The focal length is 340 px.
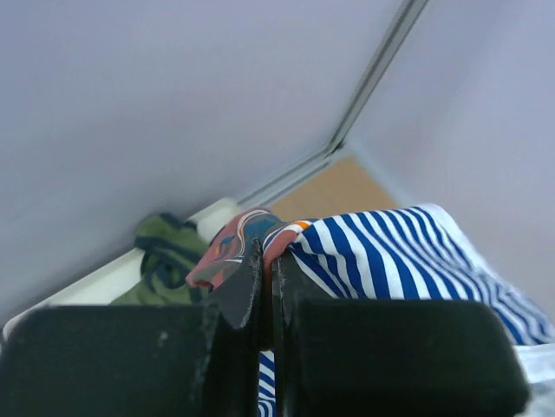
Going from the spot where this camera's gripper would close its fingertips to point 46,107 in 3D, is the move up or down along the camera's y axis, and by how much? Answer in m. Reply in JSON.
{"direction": "up", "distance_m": 0.101}

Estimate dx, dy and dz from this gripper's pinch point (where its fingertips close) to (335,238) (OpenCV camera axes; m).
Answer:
(0.028, -0.006, 0.000)

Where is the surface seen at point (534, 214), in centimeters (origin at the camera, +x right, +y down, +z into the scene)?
(42.6, 0.6, 55.9)

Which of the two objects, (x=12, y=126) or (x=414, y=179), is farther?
(x=414, y=179)

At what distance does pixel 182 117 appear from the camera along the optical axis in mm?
390

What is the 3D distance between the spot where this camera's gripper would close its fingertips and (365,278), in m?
0.044

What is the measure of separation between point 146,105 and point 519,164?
556mm

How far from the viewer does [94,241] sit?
472 mm

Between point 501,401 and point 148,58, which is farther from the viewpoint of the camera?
point 148,58

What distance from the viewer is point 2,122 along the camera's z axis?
25.6cm

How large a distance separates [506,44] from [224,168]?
450 millimetres

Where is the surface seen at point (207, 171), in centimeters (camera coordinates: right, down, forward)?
(-10.9, -6.0, 52.8)

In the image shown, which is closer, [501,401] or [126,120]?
[501,401]

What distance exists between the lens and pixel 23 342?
3.1 centimetres

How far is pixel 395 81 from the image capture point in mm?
634

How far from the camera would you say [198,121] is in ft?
1.362

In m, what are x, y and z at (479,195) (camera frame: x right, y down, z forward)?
(0.369, -0.026, 0.617)

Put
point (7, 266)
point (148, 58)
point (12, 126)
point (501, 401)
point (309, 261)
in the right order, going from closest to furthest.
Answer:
point (501, 401)
point (309, 261)
point (12, 126)
point (148, 58)
point (7, 266)

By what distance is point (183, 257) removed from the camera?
0.526 m

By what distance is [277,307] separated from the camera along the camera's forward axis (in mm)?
84

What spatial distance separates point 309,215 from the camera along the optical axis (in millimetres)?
684

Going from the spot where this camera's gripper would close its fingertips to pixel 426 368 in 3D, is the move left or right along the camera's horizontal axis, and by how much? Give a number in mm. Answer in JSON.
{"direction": "right", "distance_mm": 17}

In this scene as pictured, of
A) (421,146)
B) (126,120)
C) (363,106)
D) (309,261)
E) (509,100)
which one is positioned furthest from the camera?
(363,106)

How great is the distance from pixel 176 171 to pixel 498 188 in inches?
21.02

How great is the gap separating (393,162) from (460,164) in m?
0.144

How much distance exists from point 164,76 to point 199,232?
0.293m

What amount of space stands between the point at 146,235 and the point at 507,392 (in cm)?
51.8
